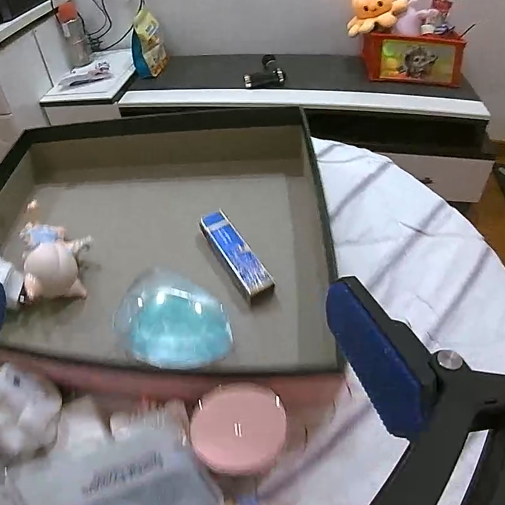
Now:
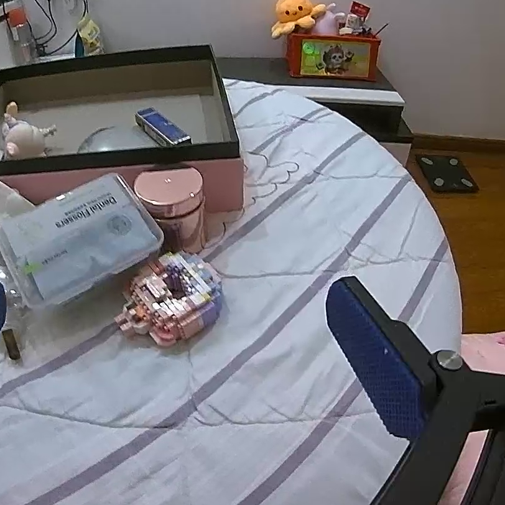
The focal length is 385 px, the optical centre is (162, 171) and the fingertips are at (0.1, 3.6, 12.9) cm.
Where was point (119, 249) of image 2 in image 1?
out of view
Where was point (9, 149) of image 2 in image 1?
[29, 282]
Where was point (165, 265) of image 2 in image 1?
out of view
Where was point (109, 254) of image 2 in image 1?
out of view
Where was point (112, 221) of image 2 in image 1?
[157, 486]
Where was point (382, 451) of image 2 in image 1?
out of view
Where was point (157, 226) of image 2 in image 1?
[217, 485]
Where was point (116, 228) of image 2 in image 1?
[163, 493]
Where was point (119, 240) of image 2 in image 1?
out of view
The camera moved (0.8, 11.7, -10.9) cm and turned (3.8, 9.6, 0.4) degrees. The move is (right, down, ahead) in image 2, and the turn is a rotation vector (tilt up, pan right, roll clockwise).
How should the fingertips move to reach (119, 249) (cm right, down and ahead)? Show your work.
In image 1: out of view, so can't triangulate
Estimated depth ~ 21.4 cm
Right of the camera = (x - centre x) * depth / focal length = (119 - 162) * 21.4 / 385 = -2.4 cm
Down from the camera = (y - centre y) * depth / focal length = (249 - 171) * 21.4 / 385 = 4.3 cm
Offset = (right, down, depth) - fingertips = (-2.4, 4.3, 21.4) - (0.1, 3.6, 12.9) = (-2.5, 0.7, 8.5) cm
Between the fingers? no
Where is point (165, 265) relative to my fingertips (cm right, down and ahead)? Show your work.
In image 1: out of view, so can't triangulate
Estimated depth ~ 22.5 cm
Right of the camera = (x - centre x) * depth / focal length = (165 - 162) * 22.5 / 385 = 0.2 cm
Down from the camera = (y - centre y) * depth / focal length = (265 - 171) * 22.5 / 385 = 5.5 cm
Offset = (right, down, depth) - fingertips = (0.2, 5.5, 22.5) - (0.1, 3.6, 12.9) = (0.1, 1.9, 9.6) cm
Between the fingers? no
